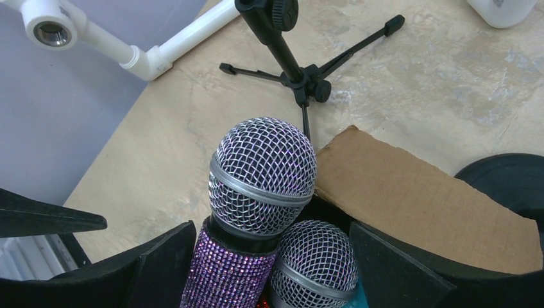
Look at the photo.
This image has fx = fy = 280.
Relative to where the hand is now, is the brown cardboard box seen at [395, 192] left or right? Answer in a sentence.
With the gripper as reference, the brown cardboard box seen at [395, 192] sits to the right.
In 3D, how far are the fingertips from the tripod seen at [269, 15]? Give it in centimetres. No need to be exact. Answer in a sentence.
The separation between the fingertips and the tripod seen at [269, 15] measures 13 cm.
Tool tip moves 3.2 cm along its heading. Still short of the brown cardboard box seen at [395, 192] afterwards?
no
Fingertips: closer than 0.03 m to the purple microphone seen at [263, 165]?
no
